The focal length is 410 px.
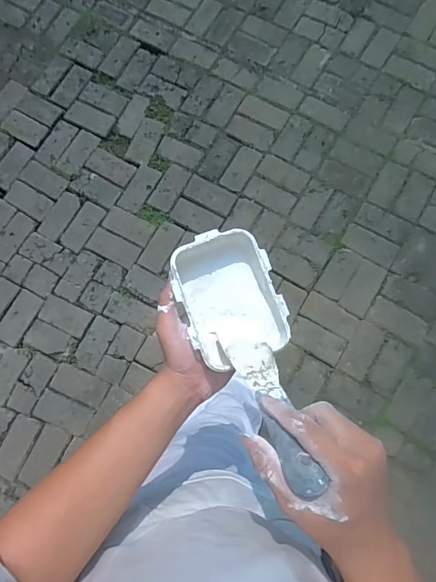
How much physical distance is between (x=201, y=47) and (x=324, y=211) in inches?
34.50

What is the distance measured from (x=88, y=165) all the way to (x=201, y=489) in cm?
143.6

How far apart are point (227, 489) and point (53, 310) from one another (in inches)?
47.27

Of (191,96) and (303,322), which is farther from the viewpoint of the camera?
(191,96)

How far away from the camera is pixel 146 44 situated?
1.73 metres

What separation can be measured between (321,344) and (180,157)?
894 millimetres

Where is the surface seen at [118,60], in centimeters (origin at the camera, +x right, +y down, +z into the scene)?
(-41.4, -96.1, 171.6)

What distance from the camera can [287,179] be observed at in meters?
1.59

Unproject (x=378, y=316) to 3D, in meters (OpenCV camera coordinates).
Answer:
(0.567, 0.091, 1.453)

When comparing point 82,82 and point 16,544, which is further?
point 82,82

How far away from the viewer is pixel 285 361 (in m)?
1.40

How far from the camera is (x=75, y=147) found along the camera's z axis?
5.396 ft

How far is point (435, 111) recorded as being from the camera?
1657mm

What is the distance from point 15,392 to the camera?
56.35 inches

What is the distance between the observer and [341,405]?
54.46 inches

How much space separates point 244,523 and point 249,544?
48mm

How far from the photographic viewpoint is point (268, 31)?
173.8 cm

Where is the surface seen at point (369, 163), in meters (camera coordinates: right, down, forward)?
(0.584, -0.493, 1.585)

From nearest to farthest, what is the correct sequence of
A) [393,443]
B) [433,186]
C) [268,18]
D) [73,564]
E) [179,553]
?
1. [179,553]
2. [73,564]
3. [393,443]
4. [433,186]
5. [268,18]

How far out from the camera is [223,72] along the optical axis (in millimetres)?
1694

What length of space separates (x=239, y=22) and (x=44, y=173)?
3.392ft

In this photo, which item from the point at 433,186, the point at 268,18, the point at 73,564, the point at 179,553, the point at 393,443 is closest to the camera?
the point at 179,553

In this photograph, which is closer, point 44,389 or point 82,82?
point 44,389
